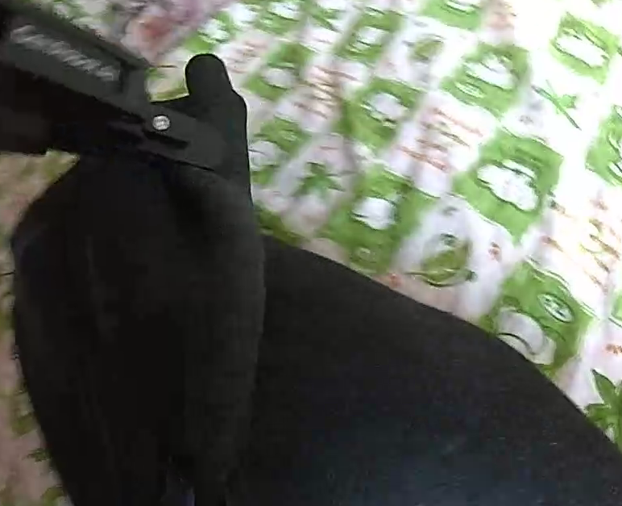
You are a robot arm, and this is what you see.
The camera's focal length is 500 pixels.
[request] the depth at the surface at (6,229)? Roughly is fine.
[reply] It's 32 centimetres away.
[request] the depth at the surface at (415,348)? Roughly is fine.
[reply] It's 14 centimetres away.
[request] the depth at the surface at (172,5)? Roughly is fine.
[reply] It's 34 centimetres away.
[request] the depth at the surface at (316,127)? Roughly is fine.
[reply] It's 24 centimetres away.
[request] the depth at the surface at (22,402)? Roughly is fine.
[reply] It's 23 centimetres away.
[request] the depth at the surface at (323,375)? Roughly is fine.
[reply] It's 14 centimetres away.
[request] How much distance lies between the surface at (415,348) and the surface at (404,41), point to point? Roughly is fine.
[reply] I'd say 18 centimetres.
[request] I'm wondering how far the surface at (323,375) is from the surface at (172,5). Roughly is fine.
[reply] Straight line: 32 centimetres.
